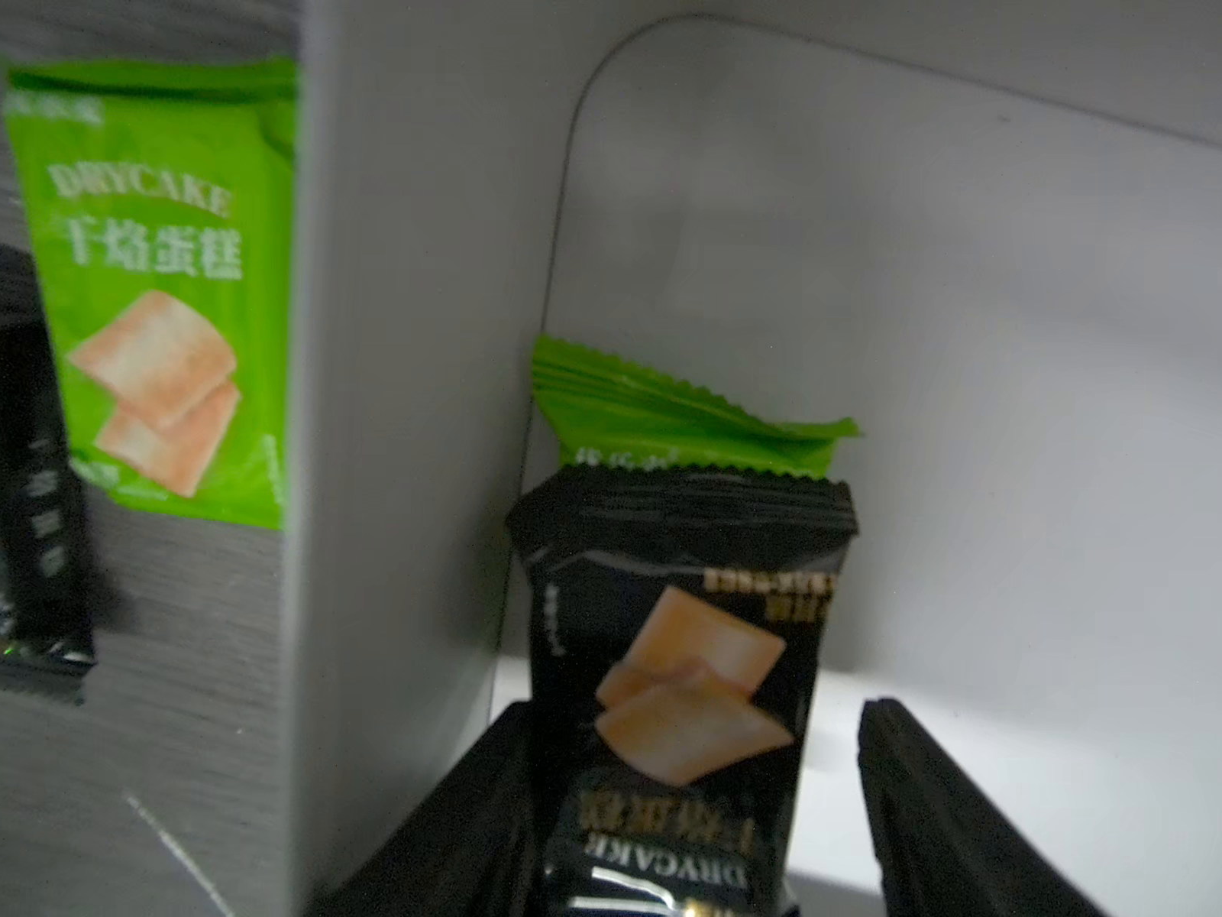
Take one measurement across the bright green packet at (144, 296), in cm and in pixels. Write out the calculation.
Physical size ~ 7.0 cm
Endpoints: (137, 508), (152, 64)
Apparent size = sqrt((152 - 137)**2 + (508 - 64)**2) = 444 px
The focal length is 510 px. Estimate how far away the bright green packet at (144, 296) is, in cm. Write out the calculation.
Depth = focal length * physical size / apparent size = 510 * 7.0 / 444 = 8.0 cm
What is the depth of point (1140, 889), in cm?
11.6
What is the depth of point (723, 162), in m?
0.083
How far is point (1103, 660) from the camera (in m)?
0.101
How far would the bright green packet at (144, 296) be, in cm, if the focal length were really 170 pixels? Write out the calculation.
Depth = focal length * physical size / apparent size = 170 * 7.0 / 444 = 2.7 cm
